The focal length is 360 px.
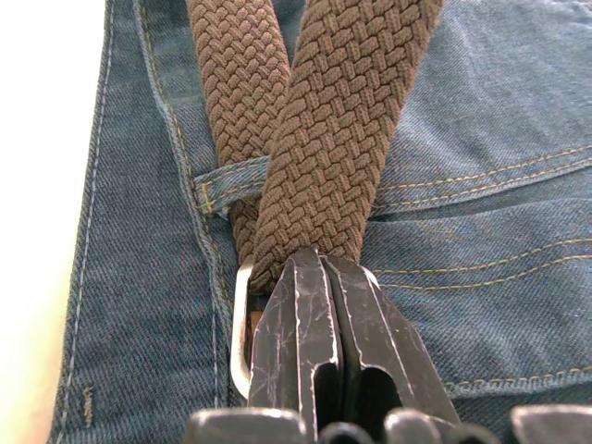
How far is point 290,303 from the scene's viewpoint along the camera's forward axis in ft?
0.229

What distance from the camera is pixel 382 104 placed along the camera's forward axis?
91mm

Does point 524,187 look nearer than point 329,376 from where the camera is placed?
No

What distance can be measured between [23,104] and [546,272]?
0.194 meters

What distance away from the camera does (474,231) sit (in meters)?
0.119

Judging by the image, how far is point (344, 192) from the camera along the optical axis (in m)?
0.095

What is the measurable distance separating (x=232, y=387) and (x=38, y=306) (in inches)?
2.55

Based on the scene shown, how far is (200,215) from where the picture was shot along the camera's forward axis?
11.0 centimetres

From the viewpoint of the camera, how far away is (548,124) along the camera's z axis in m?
0.149

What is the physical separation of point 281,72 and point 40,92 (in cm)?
9.8

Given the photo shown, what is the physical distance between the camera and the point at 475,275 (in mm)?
111

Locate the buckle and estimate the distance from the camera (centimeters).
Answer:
(240, 326), 9.0 centimeters

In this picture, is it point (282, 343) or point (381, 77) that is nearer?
point (282, 343)

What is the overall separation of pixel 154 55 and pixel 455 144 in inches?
4.78

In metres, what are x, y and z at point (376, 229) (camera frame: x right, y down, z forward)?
(0.025, 0.003, 0.113)

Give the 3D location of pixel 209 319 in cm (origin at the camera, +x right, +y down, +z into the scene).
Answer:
(-2.3, 2.7, 9.8)

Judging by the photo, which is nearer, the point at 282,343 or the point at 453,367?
the point at 282,343

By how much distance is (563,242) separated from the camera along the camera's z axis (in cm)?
11.5
